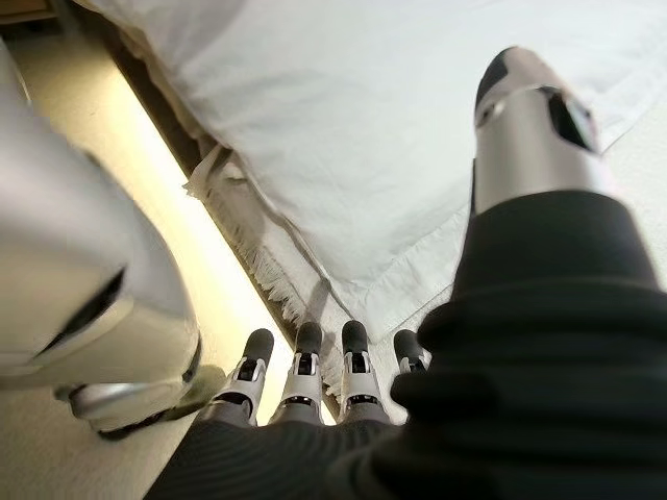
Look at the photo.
Operator: the depth at the duvet seen at (344, 125)?
1. 13.5 in 2. 23.4 in 3. 7.8 in 4. 4.5 in
Robot: 1
Operator: I'm trying to tell which is farther from the camera, the surface at (548, 145) or the surface at (330, 371).
1. the surface at (548, 145) 2. the surface at (330, 371)
Robot: 2
Operator: Hey, which is nearer the camera, the surface at (156, 194) or the surface at (120, 54)?
1. the surface at (156, 194) 2. the surface at (120, 54)
Robot: 2
Operator: Could you work out the distance between the duvet seen at (344, 125) and the surface at (120, 54)?
1. 19.8 in 2. 9.6 in
Robot: 1
Operator: The surface at (334, 323) — depth?
1. 7.4 in 2. 31.3 in 3. 15.2 in 4. 3.6 in
Robot: 3
